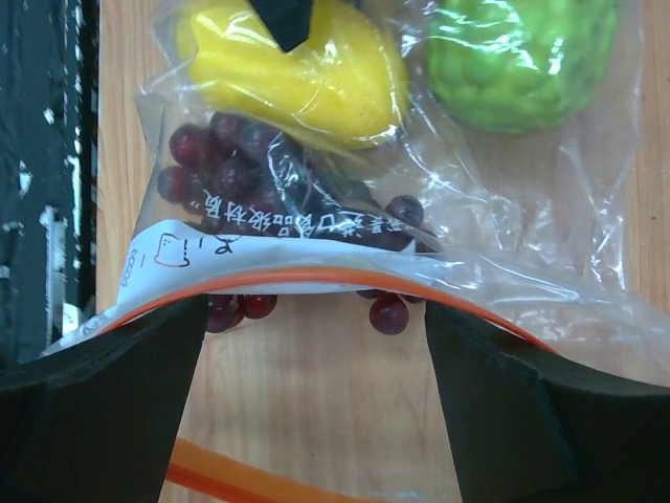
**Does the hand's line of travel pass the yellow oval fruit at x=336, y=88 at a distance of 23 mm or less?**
no

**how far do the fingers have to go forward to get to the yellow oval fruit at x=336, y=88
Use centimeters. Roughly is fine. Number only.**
9

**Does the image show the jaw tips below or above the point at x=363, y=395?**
above

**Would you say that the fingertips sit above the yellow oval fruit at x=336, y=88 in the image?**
no

